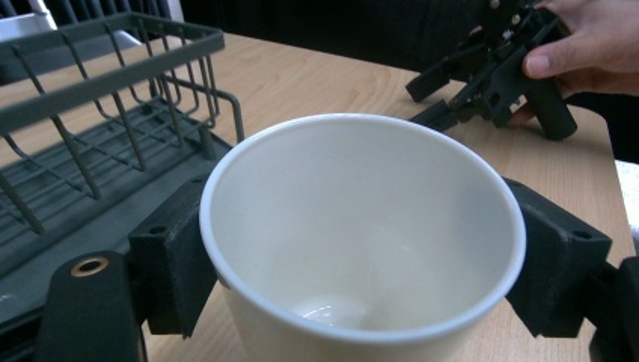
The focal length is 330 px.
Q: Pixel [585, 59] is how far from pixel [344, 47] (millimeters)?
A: It comes to 1163 mm.
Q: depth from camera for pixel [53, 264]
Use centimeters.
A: 16.1 cm, roughly.
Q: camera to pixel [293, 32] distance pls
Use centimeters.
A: That's 138.8 cm.
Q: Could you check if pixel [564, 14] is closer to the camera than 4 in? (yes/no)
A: no
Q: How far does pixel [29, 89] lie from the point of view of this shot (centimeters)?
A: Around 37.7 cm.
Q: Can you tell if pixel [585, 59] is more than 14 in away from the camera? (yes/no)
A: no
